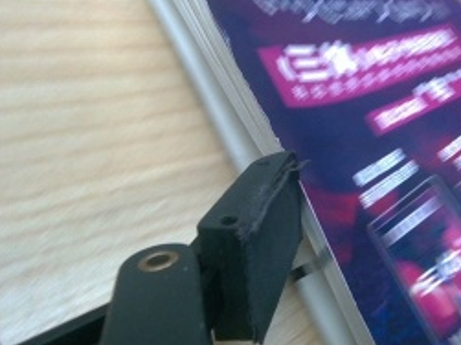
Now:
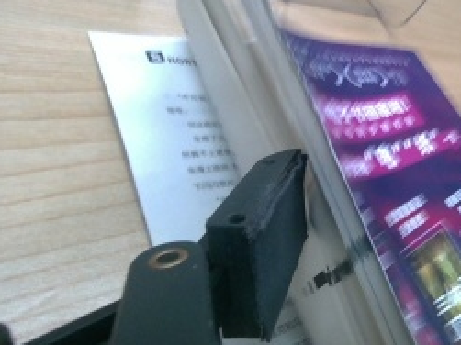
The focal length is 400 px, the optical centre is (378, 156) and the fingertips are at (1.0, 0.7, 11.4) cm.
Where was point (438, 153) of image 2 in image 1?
out of view
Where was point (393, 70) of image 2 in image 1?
[434, 3]
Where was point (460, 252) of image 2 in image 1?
out of view
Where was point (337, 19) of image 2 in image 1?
out of view
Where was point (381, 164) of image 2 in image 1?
[432, 98]
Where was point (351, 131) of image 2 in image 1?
[398, 69]
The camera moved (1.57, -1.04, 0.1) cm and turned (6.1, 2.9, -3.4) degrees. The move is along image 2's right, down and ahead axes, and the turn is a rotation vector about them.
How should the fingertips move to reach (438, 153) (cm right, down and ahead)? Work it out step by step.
Match in image 1: out of view, so can't triangulate
Depth ≈ 21.3 cm
Right of the camera = (x - centre x) × depth / focal length = (438 - 378) × 21.3 / 400 = 3.2 cm
Down from the camera = (y - centre y) × depth / focal length = (153 - 156) × 21.3 / 400 = -0.2 cm
From the fingertips = (right, down, depth) - fingertips = (3.2, -0.2, 21.3) - (1.0, 0.7, 11.4) = (2.2, -0.9, 9.9) cm
Between the fingers? no
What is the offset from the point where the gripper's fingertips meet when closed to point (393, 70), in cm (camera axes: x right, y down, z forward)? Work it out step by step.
Match in image 1: (434, 3)
Lens distortion: small
Without the rotation = (434, 3) rotated by (-6.1, -2.9, 3.4) degrees = (419, 54)
Disparity in x = 419 - 393 = 26 px
Pixels from centre = 419 - 378 = 41 px
Depth = (focal length × move right - pixels from centre × move ahead) / disparity = (400 × 1.57 - 41 × 0.1) / 26 = (628 - 4.1) / 26 = 623.9 / 26 = 24.0 cm
Right of the camera = (x - centre x) × depth / focal length = (393 - 378) × 24.0 / 400 = 0.9 cm
Down from the camera = (y - centre y) × depth / focal length = (70 - 156) × 24.0 / 400 = -5.2 cm
From the fingertips = (right, down, depth) - fingertips = (0.9, -5.2, 24.0) - (1.0, 0.7, 11.4) = (-0.1, -5.9, 12.6) cm
Between the fingers? no
